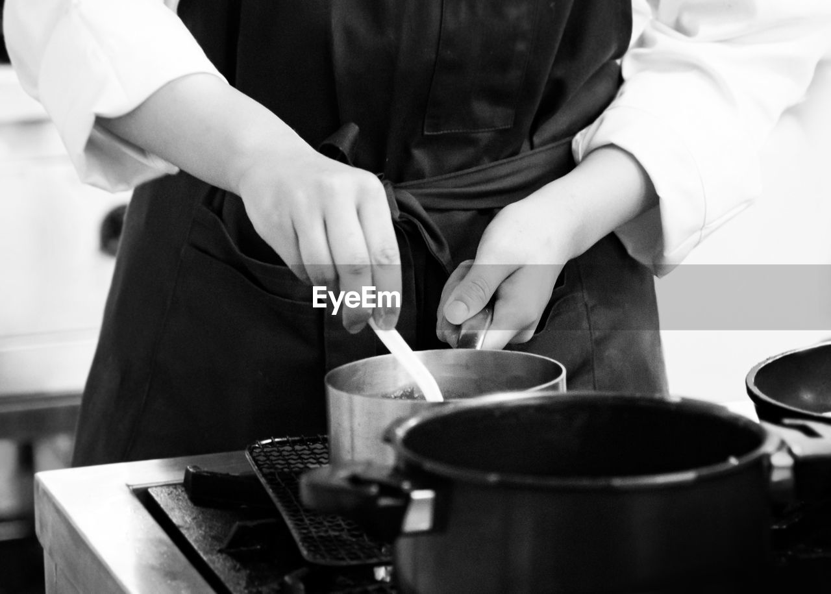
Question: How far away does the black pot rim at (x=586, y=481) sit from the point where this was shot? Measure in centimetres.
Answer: 105.5 centimetres.

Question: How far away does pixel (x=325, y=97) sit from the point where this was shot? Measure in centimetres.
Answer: 188.9 centimetres.

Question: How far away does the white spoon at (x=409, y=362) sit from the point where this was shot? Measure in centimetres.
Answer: 143.5 centimetres.

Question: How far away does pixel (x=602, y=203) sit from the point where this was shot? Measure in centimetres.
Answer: 183.0 centimetres.

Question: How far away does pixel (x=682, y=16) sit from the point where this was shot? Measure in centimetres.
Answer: 208.8 centimetres.

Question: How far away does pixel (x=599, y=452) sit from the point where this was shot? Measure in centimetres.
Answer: 119.1 centimetres.

